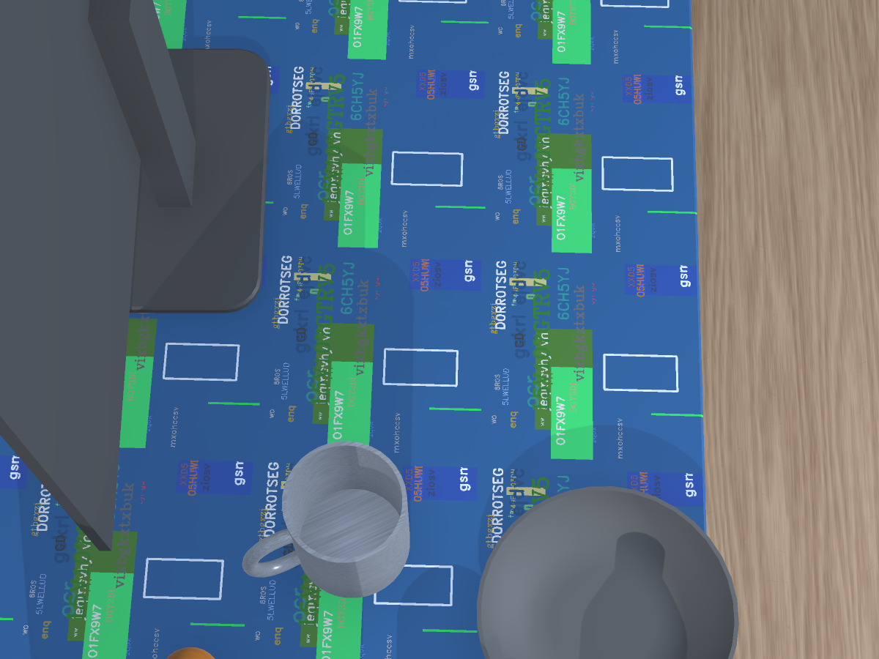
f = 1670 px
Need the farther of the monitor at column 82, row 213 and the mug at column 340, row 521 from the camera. That's the mug.
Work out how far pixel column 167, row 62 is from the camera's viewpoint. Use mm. The depth is 1148 mm.
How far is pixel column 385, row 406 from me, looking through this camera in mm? 1217 mm, roughly.
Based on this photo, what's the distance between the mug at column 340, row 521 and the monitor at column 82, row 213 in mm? Roughly 310 mm.
